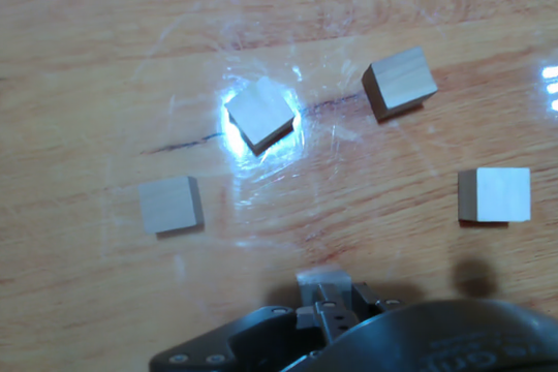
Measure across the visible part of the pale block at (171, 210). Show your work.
Actual span ≈ 2.8 cm
Edge pixels: (166, 180), (175, 229)
Span in pixels = sqrt((175 - 166)^2 + (229 - 180)^2) = 50 px
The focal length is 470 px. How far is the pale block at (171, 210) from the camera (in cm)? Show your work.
Distance = focal length * actual span / span in pixels = 470 * 2.8 / 50 = 26.3 cm
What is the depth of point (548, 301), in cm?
28.9
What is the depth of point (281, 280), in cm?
29.2
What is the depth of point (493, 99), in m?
0.293
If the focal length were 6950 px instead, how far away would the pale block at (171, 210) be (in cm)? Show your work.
Distance = focal length * actual span / span in pixels = 6950 * 2.8 / 50 = 389.2 cm
